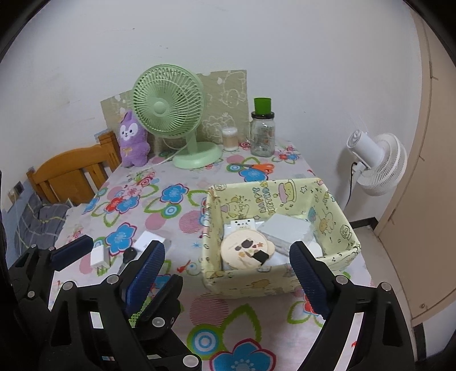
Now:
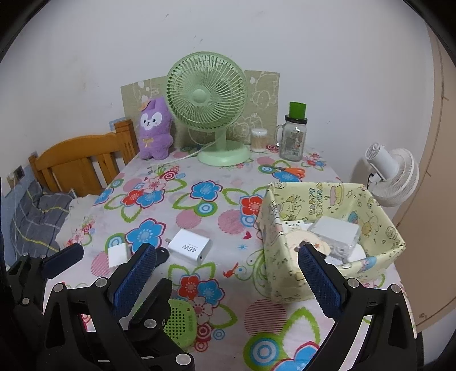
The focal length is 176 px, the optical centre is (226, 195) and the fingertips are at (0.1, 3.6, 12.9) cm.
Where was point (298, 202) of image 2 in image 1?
[244, 201]
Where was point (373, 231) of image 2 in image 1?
[329, 229]
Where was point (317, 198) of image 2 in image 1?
[264, 196]
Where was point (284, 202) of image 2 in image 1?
[229, 202]
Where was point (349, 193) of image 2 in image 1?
[303, 189]
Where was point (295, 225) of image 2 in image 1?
[245, 224]
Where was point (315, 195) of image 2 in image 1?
[261, 193]
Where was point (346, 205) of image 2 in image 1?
[303, 200]
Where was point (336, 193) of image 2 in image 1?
[286, 190]
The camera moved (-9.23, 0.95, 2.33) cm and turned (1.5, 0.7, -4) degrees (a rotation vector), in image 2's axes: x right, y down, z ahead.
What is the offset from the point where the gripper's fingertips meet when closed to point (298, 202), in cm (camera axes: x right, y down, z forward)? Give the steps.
In image 1: (244, 201)
Lens distortion: too large to triangulate
Estimated depth ≈ 26.9 cm
Right of the camera ≈ 11.7 cm
Down from the camera ≈ 1.1 cm
From the fingertips = (right, down, depth) - fingertips = (11.7, 1.1, 26.9) - (0.1, 3.6, 12.9) = (11.6, -2.5, 14.0) cm
Between the fingers? no
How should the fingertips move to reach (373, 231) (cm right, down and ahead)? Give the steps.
In image 1: (329, 229)
Lens distortion: too large to triangulate
Estimated depth ≈ 21.0 cm
Right of the camera ≈ 24.3 cm
Down from the camera ≈ 6.0 cm
From the fingertips = (right, down, depth) - fingertips = (24.3, 6.0, 21.0) - (0.1, 3.6, 12.9) = (24.2, 2.4, 8.1) cm
Between the fingers? no
